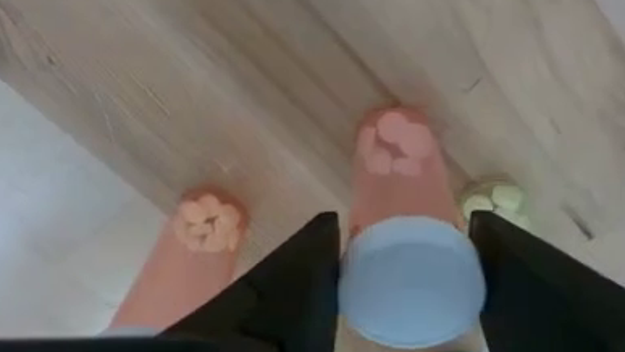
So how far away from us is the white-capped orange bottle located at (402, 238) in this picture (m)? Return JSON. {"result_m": 0.089}
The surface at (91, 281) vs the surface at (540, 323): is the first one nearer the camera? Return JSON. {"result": false}
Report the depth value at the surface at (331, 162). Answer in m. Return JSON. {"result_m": 0.153}
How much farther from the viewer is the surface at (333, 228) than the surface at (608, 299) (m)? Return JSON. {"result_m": 0.033}
